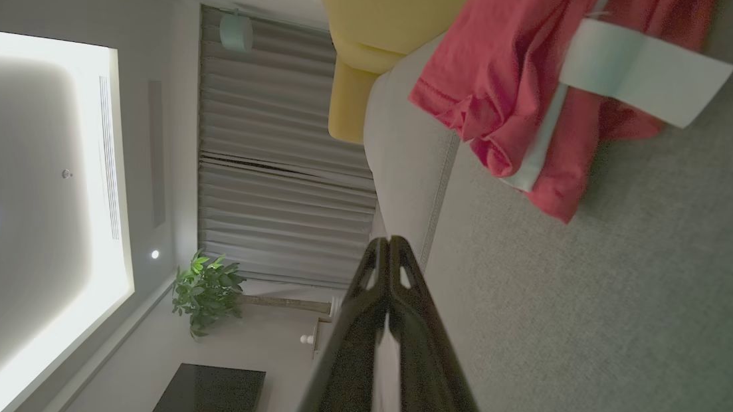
Under 1.2 m from the camera, the point at (236, 383)? (Y/N) N
How far away does the point at (191, 56) sit from the point where this was shot in m? approximately 3.34 m
Compare the depth of the point at (700, 270) and the point at (30, 237); which is closer to the camera? the point at (700, 270)
Estimate the distance from the camera to the point at (94, 6). (in m) approximately 2.34 m
Check whether the distance from the camera to the point at (369, 113) exceeds 4 m. (Y/N) N
What depth does the camera see the point at (662, 250) at in m? approximately 0.12 m
